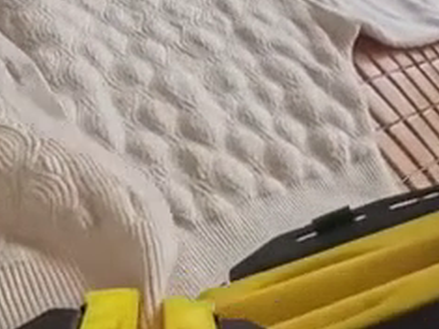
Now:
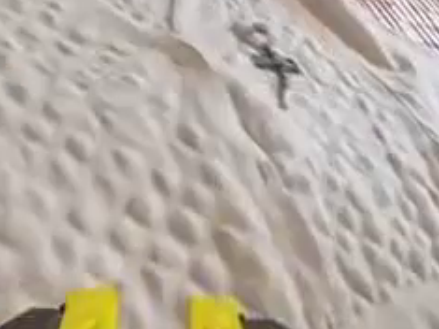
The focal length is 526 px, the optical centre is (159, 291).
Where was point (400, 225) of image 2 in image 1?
[252, 116]
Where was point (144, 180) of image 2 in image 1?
out of view
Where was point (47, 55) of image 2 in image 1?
out of view
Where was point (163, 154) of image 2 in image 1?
out of view
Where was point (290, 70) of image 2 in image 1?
out of view
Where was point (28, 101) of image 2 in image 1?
out of view
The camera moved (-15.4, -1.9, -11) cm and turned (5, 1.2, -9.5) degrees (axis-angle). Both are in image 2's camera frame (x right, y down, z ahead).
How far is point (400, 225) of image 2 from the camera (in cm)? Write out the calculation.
In image 1: (252, 116)
Lens distortion: too large to triangulate
Depth by eye ≈ 45.7 cm
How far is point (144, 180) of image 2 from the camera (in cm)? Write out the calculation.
In image 1: out of view, so can't triangulate
Depth by eye ≈ 35.8 cm
